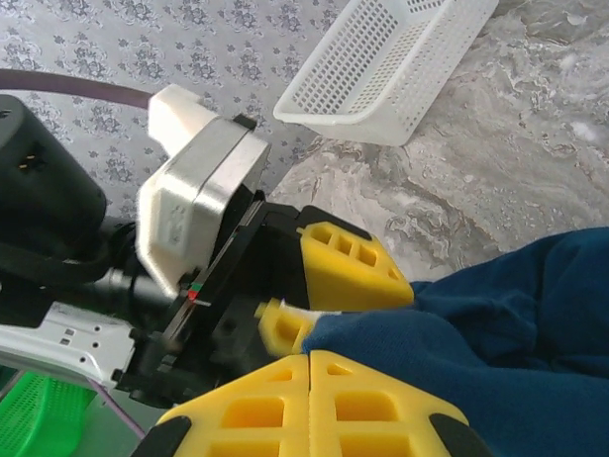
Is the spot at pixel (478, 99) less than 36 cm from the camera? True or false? false
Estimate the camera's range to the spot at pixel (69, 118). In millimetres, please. The camera is 603 mm from the spot at pixel (69, 118).
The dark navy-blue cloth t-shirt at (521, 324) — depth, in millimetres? 261 mm from the camera.
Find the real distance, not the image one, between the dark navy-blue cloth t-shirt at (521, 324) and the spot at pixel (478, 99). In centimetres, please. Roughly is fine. About 34 cm.
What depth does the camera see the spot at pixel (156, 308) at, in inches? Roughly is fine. It's about 7 in away.
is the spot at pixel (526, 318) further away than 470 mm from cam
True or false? false
